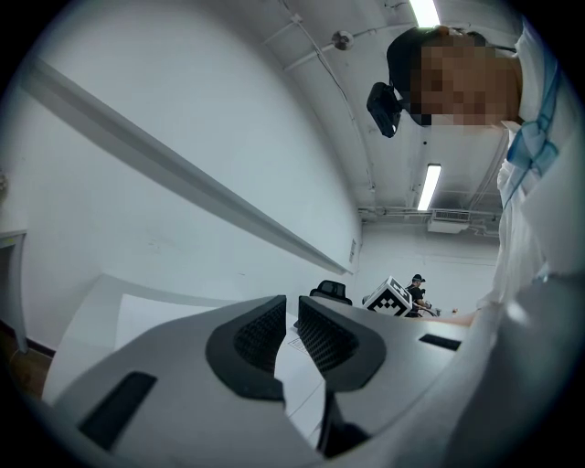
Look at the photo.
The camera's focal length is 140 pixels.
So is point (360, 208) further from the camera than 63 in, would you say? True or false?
True.
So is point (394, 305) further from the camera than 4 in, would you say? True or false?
True.
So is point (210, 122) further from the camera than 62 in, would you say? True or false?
False.
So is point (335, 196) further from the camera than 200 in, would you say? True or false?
False.
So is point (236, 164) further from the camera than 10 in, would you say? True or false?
True.
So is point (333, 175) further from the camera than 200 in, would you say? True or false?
False.
